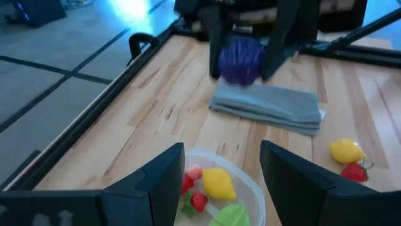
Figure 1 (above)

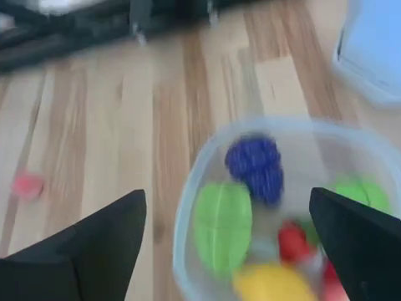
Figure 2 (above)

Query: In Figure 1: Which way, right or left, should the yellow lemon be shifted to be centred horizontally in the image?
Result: left
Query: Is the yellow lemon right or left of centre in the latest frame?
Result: right
